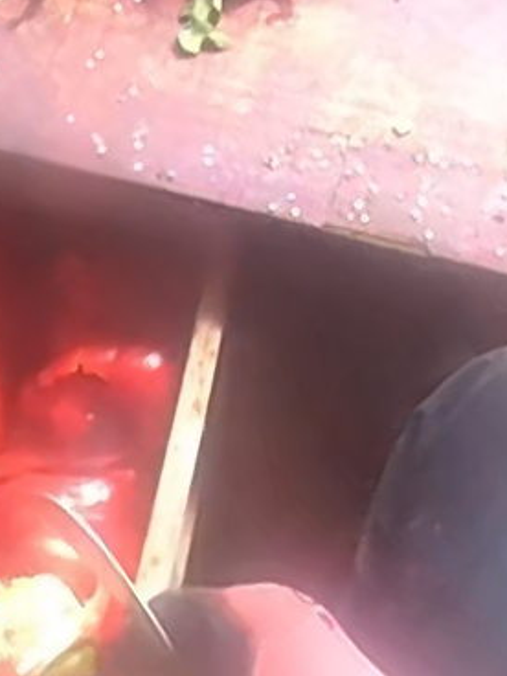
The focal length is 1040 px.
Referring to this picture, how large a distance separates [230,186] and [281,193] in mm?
29

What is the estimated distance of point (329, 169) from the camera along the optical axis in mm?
581

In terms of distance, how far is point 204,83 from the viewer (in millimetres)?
605

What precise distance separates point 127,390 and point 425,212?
20.5 centimetres

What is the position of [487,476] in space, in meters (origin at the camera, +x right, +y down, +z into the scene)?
(0.095, 0.056, 0.428)

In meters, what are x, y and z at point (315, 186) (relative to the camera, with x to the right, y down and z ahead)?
(0.034, -0.085, 0.575)

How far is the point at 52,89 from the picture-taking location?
1.970ft

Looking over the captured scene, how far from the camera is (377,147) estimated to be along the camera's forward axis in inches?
23.23

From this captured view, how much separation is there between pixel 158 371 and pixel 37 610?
0.25 metres

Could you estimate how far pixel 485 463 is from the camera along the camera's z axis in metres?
0.43

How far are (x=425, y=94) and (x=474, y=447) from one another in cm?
25.6

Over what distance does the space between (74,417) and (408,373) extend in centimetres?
36.5

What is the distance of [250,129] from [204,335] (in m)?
0.12

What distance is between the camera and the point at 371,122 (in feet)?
1.96

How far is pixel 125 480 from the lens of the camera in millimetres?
644

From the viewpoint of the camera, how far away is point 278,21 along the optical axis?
0.64 m

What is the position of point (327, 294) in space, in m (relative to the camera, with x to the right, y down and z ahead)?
(0.066, -0.039, 0.920)

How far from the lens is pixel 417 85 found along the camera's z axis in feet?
2.02
